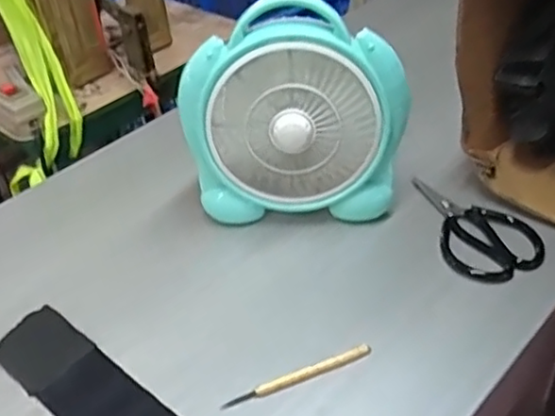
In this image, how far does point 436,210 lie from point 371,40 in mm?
221

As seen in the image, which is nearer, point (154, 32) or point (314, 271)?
point (314, 271)

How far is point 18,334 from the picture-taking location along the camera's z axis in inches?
26.08

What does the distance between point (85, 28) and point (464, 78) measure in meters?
0.590

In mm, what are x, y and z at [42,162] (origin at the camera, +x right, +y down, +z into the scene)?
(-340, -65, 944)

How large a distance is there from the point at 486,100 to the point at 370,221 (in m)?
0.188

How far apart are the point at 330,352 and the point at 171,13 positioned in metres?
0.824

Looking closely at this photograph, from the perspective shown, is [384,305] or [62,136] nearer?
[384,305]

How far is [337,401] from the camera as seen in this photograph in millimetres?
589

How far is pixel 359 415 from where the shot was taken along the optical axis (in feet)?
1.914

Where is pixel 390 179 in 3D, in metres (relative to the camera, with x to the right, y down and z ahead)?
(0.125, -0.032, 0.737)

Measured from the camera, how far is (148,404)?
0.595 meters

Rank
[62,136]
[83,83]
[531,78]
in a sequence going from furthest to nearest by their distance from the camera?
[83,83], [62,136], [531,78]

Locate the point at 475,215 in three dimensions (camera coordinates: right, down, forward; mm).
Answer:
(220, 8, 747)

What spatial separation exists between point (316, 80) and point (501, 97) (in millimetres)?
243

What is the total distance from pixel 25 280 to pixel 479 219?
1.650 ft

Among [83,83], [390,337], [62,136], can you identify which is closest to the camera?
[390,337]

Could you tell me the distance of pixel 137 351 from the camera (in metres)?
0.636

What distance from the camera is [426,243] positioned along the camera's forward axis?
728mm

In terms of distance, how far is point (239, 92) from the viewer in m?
0.743

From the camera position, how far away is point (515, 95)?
0.762 meters

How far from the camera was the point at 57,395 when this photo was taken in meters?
0.605
